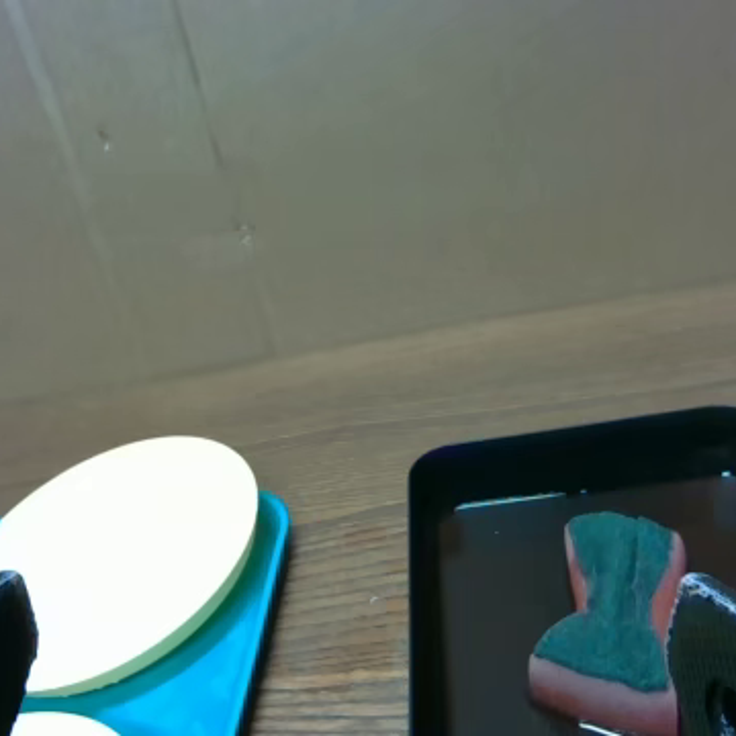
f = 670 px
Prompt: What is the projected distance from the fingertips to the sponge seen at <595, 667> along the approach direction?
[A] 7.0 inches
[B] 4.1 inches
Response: B

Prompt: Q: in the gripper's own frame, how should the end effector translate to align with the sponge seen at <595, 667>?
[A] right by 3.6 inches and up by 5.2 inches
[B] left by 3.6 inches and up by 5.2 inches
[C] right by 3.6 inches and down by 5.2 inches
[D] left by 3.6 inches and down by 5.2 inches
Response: C

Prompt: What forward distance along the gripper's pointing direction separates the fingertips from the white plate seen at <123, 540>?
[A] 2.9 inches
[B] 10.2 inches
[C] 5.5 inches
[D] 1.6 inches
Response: B

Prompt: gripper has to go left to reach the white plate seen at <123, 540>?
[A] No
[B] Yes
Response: B

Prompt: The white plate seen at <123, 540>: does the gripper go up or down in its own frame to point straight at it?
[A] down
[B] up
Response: A

